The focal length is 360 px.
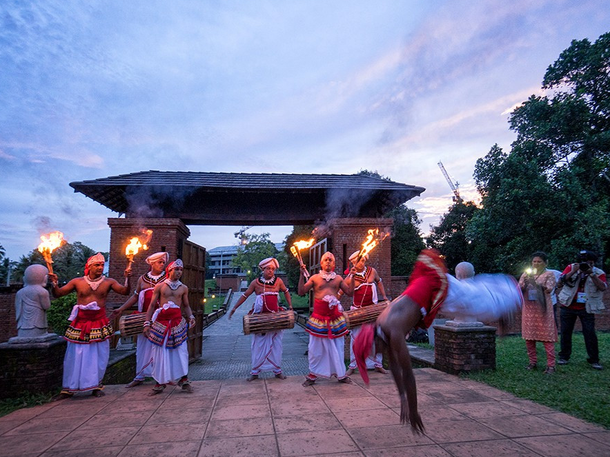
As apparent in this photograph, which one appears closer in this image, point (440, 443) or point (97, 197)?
point (440, 443)

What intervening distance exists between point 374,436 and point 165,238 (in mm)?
6762

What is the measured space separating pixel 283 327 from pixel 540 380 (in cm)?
400

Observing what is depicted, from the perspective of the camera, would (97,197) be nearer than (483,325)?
No

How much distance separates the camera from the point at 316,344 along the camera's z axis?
19.3 ft

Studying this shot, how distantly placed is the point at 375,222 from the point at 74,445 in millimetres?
7217

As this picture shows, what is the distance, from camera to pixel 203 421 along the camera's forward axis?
4058 mm

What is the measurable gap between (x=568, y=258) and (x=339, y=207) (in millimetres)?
11446

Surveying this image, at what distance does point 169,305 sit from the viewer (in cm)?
557

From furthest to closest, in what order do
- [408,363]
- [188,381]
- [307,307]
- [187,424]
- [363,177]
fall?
[307,307]
[363,177]
[188,381]
[187,424]
[408,363]

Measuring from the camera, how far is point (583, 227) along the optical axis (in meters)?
13.9

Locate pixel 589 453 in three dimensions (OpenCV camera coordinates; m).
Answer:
(2.42, 1.92, 2.97)

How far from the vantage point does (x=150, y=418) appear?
4.23 meters

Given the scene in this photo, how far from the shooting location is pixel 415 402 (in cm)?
277

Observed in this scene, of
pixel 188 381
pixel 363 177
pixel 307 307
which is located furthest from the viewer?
pixel 307 307

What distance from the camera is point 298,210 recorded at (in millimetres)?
9751

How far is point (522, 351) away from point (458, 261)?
23340 mm

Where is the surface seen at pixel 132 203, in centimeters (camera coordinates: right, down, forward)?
(-426, -60, 894)

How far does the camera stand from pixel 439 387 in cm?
515

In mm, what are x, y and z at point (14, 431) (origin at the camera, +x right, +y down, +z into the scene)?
(-3106, 2186, 3837)

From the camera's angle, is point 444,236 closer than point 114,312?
No

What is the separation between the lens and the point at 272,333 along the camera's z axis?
617cm

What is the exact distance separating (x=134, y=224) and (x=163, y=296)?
3688 millimetres
